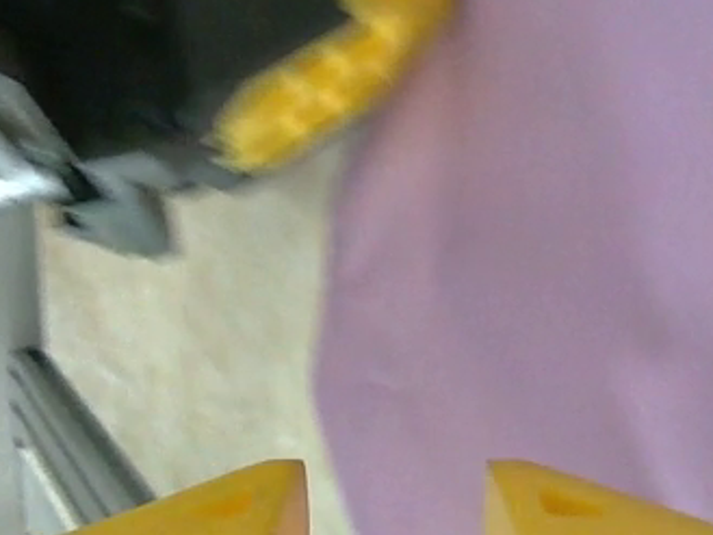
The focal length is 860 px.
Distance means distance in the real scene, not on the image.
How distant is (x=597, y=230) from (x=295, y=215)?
11.9 centimetres

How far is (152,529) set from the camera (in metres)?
0.077

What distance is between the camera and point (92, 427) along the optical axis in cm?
51.5

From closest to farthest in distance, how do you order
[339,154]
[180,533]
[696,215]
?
[180,533], [696,215], [339,154]

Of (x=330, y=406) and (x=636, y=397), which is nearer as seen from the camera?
(x=636, y=397)

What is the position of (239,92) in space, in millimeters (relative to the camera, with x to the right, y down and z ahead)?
(-22, -33, 160)

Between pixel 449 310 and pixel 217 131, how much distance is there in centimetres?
7.7

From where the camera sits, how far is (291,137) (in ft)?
0.644

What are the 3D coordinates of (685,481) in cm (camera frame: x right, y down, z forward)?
(6.3, 4.0, 16.3)

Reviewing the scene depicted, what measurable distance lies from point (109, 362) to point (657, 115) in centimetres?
35.7

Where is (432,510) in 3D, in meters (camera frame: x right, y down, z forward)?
(0.021, 0.064, 0.235)

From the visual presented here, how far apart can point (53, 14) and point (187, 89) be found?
0.090 ft

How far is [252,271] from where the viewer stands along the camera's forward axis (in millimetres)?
301

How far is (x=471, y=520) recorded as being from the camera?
0.725ft

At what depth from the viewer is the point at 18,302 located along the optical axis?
2.104ft

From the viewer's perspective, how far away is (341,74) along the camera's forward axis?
7.18 inches

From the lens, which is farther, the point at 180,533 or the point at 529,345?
the point at 529,345

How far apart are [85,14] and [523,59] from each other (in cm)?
9.0

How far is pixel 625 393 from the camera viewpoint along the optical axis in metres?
0.172

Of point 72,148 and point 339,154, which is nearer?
point 72,148

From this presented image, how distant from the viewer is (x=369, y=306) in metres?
0.243

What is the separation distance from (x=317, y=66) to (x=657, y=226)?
74mm

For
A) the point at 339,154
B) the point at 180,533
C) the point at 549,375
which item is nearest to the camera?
the point at 180,533
